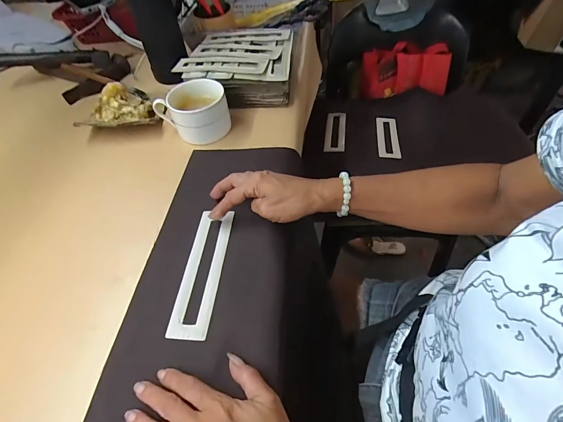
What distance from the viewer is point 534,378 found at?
15.9cm

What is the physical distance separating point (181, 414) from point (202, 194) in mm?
379

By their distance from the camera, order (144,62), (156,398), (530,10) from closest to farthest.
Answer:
(156,398) → (144,62) → (530,10)

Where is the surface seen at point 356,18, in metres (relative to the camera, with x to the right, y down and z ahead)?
(0.198, -0.514, 0.861)

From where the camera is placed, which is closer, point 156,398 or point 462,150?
point 156,398

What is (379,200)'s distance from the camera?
13.44 inches

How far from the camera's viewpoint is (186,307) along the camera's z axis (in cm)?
33.6

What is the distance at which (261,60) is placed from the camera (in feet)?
1.719

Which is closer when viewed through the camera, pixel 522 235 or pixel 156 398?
pixel 522 235

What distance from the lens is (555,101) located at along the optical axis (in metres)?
1.826

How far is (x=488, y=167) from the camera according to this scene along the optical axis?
0.326 metres

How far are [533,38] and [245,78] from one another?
1.429 meters

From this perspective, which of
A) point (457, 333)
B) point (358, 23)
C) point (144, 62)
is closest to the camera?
point (457, 333)

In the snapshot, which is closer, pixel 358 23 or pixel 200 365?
pixel 200 365

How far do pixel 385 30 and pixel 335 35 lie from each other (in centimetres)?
13.5

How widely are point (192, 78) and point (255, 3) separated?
346 mm

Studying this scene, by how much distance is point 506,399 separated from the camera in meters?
0.170

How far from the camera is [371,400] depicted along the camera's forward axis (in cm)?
35.6

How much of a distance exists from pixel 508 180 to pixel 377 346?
0.233 meters

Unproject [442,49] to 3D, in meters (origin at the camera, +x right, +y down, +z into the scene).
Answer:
(0.424, -0.428, 0.854)

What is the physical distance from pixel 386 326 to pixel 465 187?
0.627ft

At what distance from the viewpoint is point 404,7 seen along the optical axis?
0.828m

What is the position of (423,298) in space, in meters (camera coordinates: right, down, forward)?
(0.165, 0.101, 0.375)
